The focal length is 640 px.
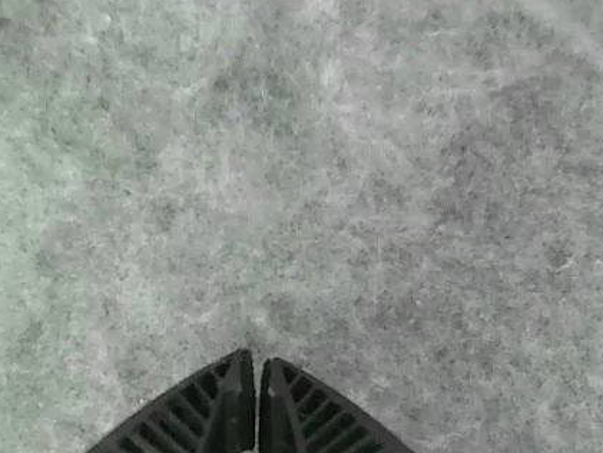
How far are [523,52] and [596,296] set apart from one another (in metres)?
0.058

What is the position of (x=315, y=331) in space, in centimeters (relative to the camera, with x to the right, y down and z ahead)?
(0.3, 2.2, 13.5)

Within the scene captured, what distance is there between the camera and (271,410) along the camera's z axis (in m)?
0.113

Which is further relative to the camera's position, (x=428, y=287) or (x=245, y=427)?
(x=428, y=287)

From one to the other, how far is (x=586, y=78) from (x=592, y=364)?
66 millimetres

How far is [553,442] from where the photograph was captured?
139 mm

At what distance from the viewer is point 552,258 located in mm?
145

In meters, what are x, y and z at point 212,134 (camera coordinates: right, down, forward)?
(-0.019, -0.020, 0.140)

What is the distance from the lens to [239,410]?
0.367 feet

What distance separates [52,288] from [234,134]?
4.9 centimetres

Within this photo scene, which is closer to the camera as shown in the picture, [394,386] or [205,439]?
[205,439]

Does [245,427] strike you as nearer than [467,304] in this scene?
Yes

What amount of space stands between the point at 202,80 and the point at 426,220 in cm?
5.7

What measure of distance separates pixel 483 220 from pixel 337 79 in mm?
45

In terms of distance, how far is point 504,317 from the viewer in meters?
0.141

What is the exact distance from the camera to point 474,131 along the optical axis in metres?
0.147

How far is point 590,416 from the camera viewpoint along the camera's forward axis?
140 mm

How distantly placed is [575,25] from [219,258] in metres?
0.098

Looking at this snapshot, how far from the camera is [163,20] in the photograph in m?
0.143

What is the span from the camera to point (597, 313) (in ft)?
0.473

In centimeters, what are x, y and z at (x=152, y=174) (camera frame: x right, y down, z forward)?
(-3.1, -1.1, 13.7)
